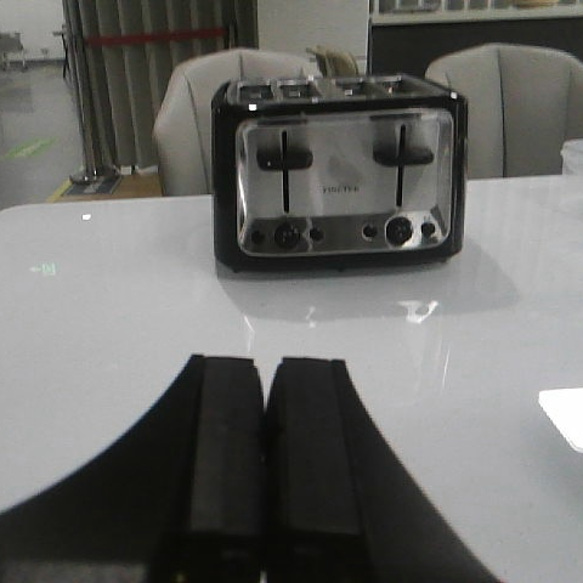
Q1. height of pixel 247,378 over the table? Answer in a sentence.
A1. Its height is 19.9 centimeters.

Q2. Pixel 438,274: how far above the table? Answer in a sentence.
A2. It's 0.0 centimeters up.

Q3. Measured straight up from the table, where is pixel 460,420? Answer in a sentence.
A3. It's 0.0 centimeters up.

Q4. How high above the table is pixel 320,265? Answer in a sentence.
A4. It's 1.6 centimeters up.

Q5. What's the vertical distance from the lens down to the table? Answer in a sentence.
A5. The camera is at 26.0 centimeters.

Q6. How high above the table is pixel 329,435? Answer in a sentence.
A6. It's 20.1 centimeters up.

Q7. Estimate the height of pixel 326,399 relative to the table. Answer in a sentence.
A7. Its height is 19.9 centimeters.

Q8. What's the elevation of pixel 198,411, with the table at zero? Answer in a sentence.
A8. Its height is 20.1 centimeters.

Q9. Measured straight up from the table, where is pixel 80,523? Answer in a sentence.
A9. It's 21.0 centimeters up.

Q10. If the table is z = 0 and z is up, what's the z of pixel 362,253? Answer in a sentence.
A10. Its height is 2.7 centimeters.

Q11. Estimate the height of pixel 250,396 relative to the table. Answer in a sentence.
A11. Its height is 19.9 centimeters.

